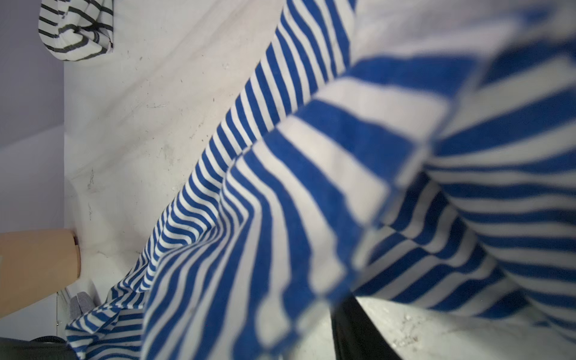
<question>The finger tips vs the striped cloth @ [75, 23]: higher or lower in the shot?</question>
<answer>lower</answer>
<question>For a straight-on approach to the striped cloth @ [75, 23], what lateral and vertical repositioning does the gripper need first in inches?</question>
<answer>left by 9.4, then up by 5.1</answer>
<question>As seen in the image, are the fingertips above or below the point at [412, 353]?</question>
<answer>above</answer>
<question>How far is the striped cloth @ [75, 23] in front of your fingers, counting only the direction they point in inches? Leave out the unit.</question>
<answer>8.8</answer>
